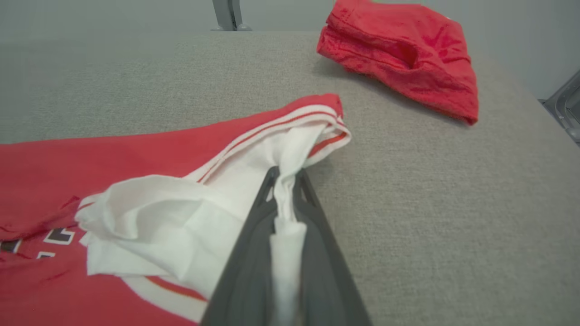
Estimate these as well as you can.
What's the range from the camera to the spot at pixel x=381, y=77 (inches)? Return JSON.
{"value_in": 8.0}
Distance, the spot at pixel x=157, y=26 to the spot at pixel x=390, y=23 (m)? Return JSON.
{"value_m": 0.616}
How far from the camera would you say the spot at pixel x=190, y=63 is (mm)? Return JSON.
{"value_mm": 250}
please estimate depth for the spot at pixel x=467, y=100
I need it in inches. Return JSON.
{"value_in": 7.2}
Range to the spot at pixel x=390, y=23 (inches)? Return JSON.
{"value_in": 8.3}
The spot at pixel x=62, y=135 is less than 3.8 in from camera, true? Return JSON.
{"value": false}
